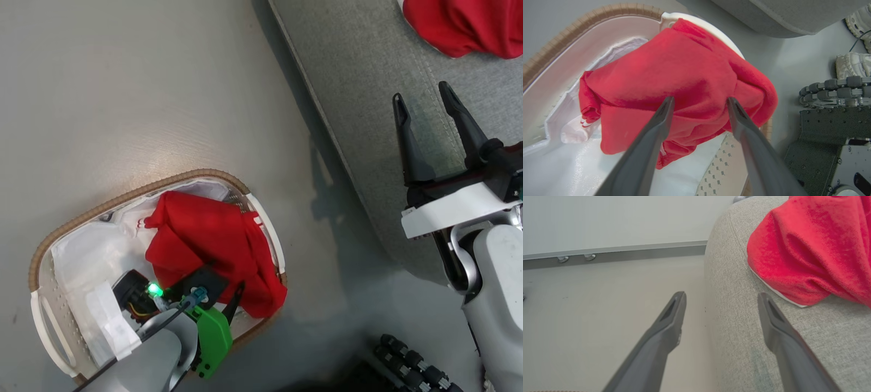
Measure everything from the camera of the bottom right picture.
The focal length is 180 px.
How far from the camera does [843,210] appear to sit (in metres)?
0.113

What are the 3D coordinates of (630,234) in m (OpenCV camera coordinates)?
(-0.237, -0.214, 0.668)

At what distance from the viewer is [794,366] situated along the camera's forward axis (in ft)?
0.197

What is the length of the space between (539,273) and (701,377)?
77.9cm

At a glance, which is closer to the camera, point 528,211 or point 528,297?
point 528,211

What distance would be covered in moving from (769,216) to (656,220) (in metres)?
0.548

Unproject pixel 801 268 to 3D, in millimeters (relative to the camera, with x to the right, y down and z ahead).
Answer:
(85, -21, 137)

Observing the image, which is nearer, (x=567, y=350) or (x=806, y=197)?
(x=806, y=197)

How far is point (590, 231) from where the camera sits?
653 mm

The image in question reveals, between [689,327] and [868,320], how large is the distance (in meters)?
0.466

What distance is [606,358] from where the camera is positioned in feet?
1.664

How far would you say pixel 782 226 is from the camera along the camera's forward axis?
14.2 cm

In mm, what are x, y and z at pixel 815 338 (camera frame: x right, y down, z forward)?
(90, 34, 126)

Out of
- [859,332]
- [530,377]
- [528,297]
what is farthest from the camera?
[528,297]

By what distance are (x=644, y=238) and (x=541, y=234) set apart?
13.55 inches

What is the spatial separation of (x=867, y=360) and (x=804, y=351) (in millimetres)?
88

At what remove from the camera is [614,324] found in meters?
0.578

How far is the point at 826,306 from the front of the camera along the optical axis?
13.4 cm

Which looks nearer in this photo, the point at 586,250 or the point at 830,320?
the point at 830,320

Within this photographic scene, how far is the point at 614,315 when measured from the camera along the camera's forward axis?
1.977 ft

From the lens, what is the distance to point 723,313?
22.3cm

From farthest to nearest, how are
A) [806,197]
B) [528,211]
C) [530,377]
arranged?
1. [528,211]
2. [530,377]
3. [806,197]

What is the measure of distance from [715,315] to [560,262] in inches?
32.74
